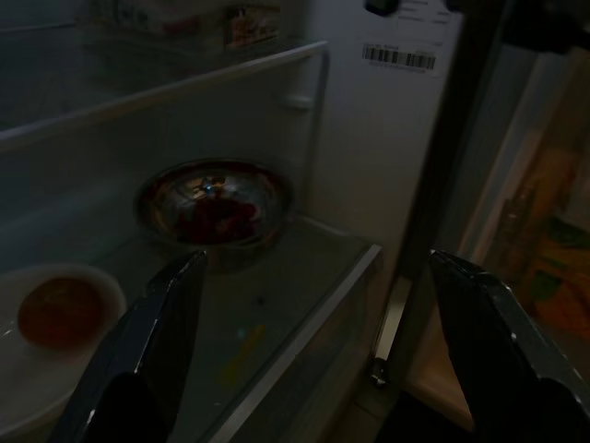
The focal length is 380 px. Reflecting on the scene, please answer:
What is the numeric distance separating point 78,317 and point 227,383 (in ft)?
0.456

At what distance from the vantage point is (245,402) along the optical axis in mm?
298

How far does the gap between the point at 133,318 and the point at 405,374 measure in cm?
58.2

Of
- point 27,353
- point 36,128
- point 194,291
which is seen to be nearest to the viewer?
point 194,291

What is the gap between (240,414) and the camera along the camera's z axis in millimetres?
291

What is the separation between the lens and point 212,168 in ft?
1.530

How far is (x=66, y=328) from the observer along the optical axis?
30.9cm

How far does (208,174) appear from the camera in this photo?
0.463 meters

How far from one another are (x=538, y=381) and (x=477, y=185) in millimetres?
352

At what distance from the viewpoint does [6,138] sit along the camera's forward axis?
18.1cm

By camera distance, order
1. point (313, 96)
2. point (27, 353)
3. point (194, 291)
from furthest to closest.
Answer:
point (313, 96) > point (27, 353) > point (194, 291)

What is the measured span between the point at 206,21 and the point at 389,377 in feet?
1.847

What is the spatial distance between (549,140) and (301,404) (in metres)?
0.396

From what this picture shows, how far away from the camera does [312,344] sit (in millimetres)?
371

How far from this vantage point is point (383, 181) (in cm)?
43.7

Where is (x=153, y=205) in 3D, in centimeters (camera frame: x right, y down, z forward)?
(-16.1, -1.6, 41.5)

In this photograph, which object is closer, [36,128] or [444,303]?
[444,303]

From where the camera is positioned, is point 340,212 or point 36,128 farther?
point 340,212

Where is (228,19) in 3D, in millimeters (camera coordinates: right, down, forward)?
(-58, -166, 310)

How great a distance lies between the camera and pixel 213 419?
0.302 meters

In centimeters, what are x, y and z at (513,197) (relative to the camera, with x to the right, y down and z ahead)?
(19.8, -2.0, 34.2)

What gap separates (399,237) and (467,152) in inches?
5.35

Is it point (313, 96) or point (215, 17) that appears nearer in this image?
point (215, 17)
